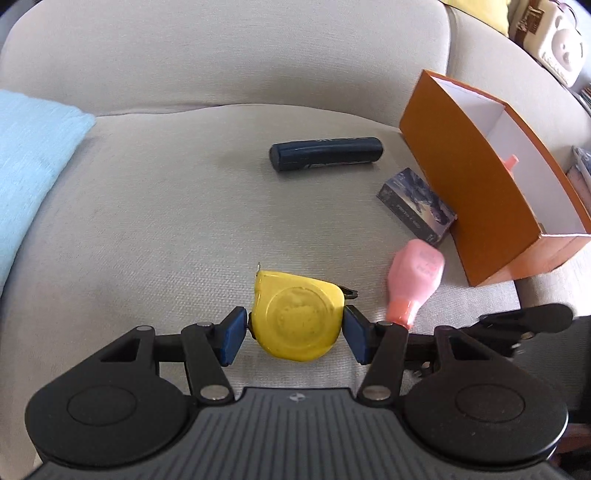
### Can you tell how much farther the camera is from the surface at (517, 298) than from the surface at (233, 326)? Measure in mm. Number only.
165

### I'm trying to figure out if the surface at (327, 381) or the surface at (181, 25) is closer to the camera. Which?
surface at (327, 381)

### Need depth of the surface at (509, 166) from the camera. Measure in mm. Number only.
278

